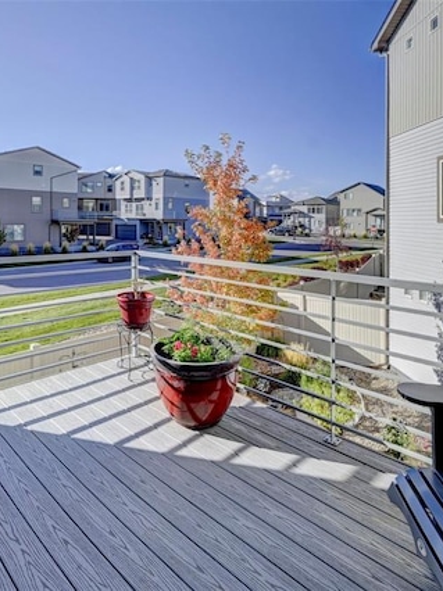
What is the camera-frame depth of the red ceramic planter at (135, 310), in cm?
362.3
